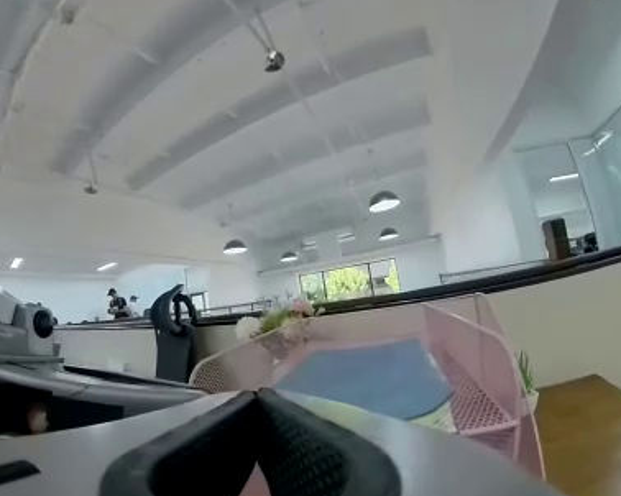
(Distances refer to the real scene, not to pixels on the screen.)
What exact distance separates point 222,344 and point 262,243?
5.735 metres

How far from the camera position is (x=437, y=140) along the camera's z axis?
3.878m

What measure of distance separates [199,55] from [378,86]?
236.2 cm

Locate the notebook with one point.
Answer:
(370, 376)

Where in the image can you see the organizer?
(485,376)

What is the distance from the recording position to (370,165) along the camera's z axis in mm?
4964

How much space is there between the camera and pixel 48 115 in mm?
1863

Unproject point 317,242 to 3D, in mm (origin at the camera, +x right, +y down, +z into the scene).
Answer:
(193, -149, 6367)

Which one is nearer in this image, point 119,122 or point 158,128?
point 119,122

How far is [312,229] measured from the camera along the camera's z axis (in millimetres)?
6374

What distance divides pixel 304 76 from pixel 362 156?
2130 mm

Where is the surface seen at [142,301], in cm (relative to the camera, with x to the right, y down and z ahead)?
(-362.2, 114.3, 449.2)

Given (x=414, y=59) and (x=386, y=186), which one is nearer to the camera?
(x=414, y=59)

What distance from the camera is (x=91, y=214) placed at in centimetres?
360.4

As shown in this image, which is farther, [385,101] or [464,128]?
[385,101]

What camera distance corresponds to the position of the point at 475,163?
281.1cm

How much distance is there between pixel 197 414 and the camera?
3.17 inches

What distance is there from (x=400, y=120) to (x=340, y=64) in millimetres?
1593

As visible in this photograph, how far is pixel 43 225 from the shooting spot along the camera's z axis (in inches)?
112.64
